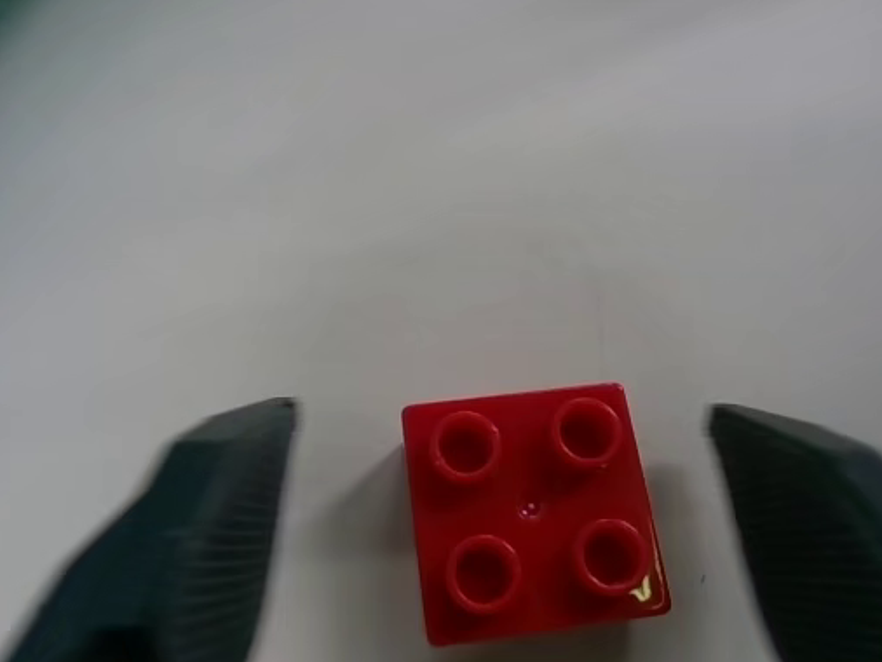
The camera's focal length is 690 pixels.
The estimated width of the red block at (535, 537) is 3cm.
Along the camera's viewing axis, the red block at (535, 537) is 9cm out.
